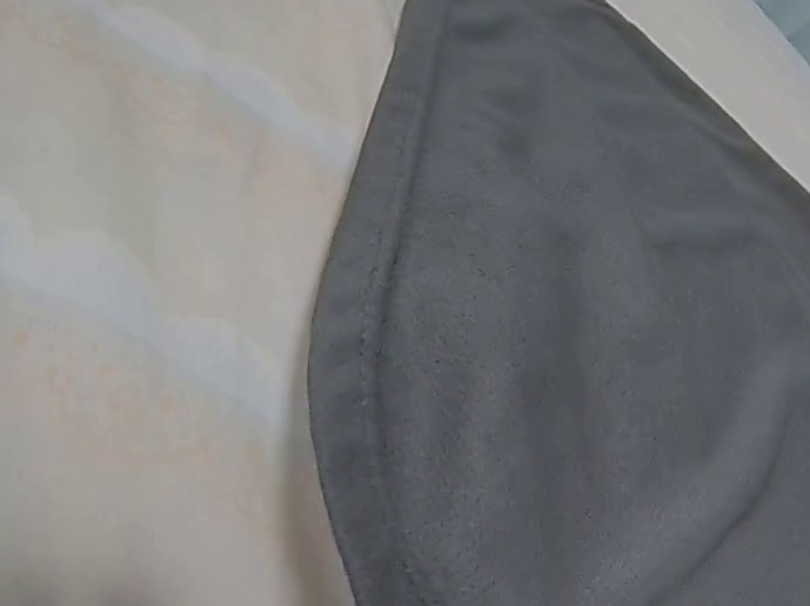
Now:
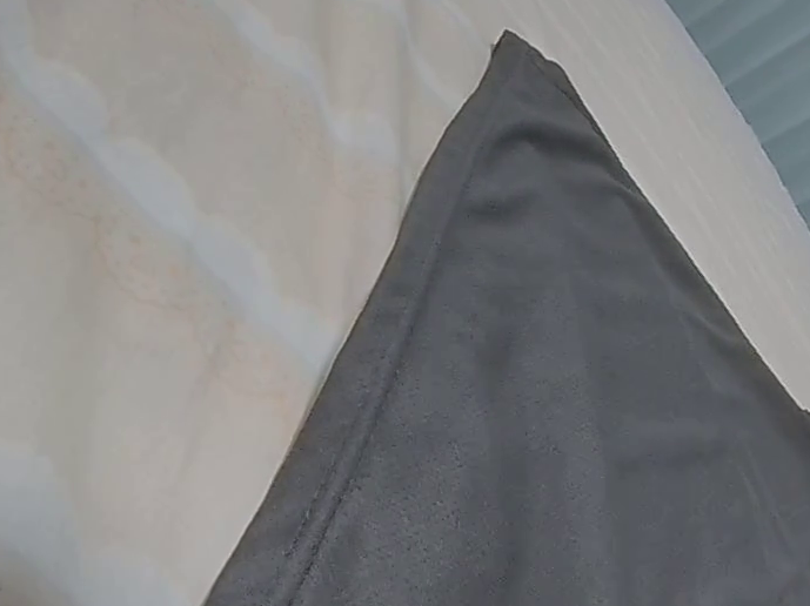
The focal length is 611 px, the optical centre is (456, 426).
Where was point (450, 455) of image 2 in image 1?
[489, 225]
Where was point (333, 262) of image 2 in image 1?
[340, 80]
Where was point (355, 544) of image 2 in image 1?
[418, 297]
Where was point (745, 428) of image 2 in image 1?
[772, 219]
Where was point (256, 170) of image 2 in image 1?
[252, 16]
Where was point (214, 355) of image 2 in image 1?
[252, 157]
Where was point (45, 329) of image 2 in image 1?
[95, 149]
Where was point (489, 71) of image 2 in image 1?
out of view
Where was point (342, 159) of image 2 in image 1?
[327, 1]
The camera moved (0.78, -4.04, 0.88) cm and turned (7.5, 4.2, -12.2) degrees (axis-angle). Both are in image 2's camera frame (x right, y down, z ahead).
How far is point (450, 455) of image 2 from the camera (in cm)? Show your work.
Match in image 1: (489, 225)
Lens distortion: small
With the camera's turn undone = (489, 225) rotated by (-7.5, -4.2, 12.2) degrees = (476, 317)
Shift in y = 317 - 455 = -138 px
Pixels from centre = 317 - 426 = -109 px
Depth = (focal length · move down - pixels from centre · move ahead) / shift = (611 · (-4.04) - (-109) · 0.88) / (-138) = (-2468.44 - (-95.92)) / (-138) = -2372.52 / (-138) = 17.2 cm
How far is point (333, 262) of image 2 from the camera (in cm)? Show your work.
Match in image 1: (340, 80)
Lens distortion: too large to triangulate
Estimated depth ≈ 16.5 cm
